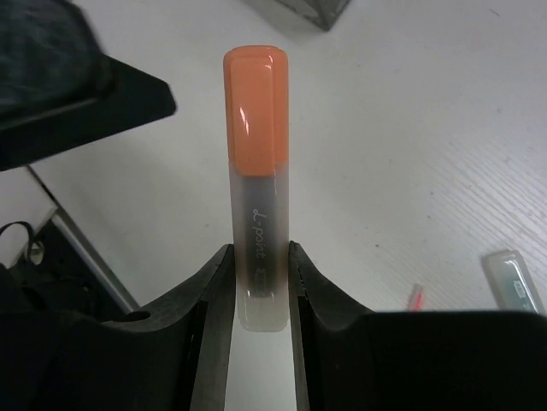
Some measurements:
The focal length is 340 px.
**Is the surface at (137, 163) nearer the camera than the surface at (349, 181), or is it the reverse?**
The surface at (349, 181)

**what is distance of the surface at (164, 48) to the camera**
~14.6 inches

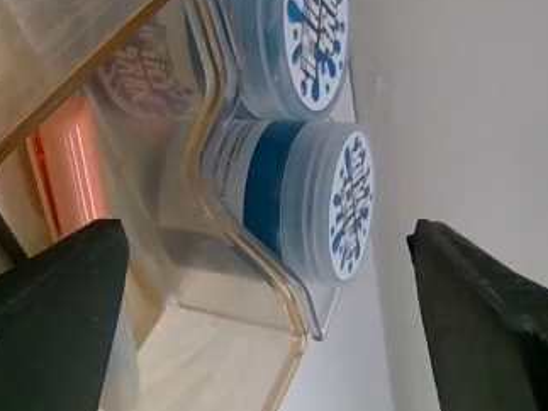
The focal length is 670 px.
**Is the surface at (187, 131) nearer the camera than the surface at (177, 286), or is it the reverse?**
The surface at (187, 131)

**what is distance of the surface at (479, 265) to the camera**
~4.4 inches

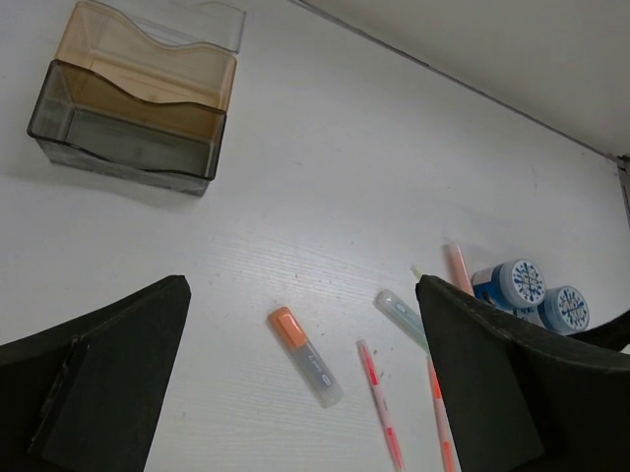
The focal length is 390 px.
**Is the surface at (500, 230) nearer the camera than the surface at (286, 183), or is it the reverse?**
The surface at (286, 183)

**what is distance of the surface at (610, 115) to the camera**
~28.9 inches

